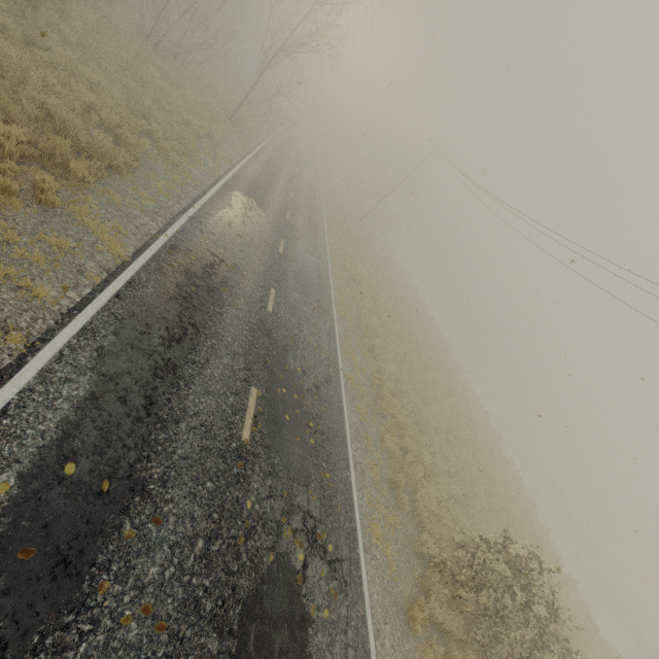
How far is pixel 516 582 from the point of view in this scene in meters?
8.76

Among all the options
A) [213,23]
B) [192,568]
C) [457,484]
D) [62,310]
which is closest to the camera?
[192,568]

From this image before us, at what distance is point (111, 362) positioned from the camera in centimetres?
568

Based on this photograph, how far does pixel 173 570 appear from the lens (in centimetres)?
446

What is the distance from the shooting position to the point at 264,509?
20.0 ft

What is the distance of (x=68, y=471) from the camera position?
429cm

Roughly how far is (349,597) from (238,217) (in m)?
13.0

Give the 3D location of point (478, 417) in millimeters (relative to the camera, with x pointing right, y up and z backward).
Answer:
(11797, -6980, -26125)

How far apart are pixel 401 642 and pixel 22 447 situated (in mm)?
7992

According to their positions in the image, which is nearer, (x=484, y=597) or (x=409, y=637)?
(x=409, y=637)

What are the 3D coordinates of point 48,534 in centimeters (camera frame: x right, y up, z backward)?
(-324, -237, -380)

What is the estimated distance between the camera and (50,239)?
6402 mm

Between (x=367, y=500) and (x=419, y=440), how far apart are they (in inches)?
217

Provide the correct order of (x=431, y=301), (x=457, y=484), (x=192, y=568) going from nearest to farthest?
(x=192, y=568) → (x=457, y=484) → (x=431, y=301)

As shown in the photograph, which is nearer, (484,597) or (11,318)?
(11,318)

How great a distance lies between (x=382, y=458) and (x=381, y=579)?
149 inches

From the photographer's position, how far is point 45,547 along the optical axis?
3.72m

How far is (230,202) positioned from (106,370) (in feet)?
34.7

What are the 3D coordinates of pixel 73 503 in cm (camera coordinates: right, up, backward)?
(-321, -218, -414)

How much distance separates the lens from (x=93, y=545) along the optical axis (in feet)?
13.2

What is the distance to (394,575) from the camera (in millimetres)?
8117

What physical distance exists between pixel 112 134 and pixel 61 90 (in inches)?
58.8
